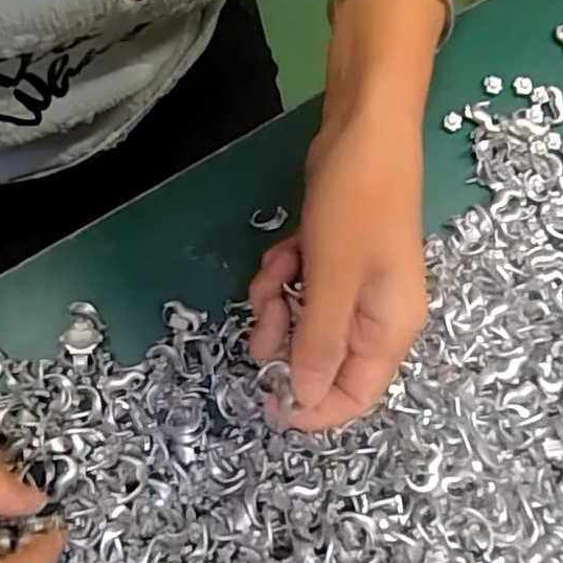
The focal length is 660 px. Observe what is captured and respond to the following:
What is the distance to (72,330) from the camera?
0.30 meters

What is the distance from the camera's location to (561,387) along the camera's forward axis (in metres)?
0.30

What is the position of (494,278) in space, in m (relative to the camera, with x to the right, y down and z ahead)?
(0.102, -0.002, 0.318)

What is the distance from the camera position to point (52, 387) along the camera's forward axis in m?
0.30

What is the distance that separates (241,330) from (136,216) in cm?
7.6

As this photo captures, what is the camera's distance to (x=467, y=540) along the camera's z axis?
27.5cm

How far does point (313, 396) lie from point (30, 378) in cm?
13.7

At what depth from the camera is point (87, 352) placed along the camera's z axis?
298 mm

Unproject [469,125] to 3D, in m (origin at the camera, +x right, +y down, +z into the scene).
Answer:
(0.099, -0.083, 0.344)

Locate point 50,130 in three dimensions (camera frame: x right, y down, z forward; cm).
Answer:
(-12.0, -7.9, 33.3)

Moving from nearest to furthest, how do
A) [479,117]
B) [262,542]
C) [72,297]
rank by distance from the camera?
[262,542] < [72,297] < [479,117]

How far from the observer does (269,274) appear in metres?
0.26

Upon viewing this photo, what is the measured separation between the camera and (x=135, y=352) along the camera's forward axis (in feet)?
1.01

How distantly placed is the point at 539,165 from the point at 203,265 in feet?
0.60

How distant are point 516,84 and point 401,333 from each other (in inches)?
7.39

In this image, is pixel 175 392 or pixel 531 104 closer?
pixel 175 392

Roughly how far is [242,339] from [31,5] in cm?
16.7

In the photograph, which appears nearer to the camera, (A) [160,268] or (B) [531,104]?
(A) [160,268]

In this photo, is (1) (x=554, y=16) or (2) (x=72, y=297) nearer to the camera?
(2) (x=72, y=297)

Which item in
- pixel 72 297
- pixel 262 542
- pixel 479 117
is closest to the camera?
pixel 262 542

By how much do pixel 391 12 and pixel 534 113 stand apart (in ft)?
0.41

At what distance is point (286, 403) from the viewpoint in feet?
0.80

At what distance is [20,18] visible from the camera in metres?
0.23
